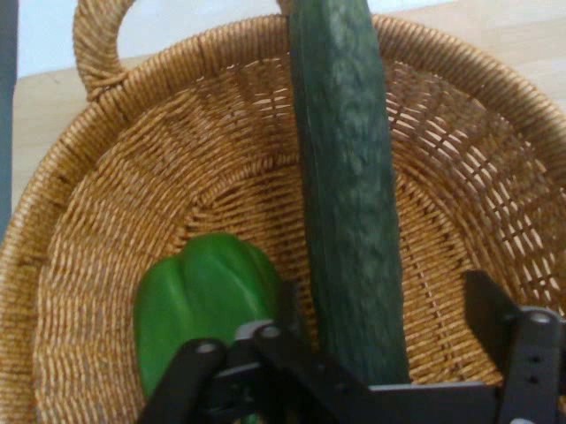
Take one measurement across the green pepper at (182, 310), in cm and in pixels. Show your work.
True size ≈ 6.8 cm
Edge pixels: (135, 340), (267, 258)
Apparent size = √((267 − 135)² + (340 − 258)²) = 155 px
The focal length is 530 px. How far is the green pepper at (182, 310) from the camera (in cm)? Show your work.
Depth = focal length × true size ÷ apparent size = 530 × 6.8 ÷ 155 = 23.3 cm
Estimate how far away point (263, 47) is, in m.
0.25
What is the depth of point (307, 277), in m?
0.28
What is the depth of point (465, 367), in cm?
26.7
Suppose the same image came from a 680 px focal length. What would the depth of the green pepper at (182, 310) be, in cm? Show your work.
Depth = focal length × true size ÷ apparent size = 680 × 6.8 ÷ 155 = 29.8 cm
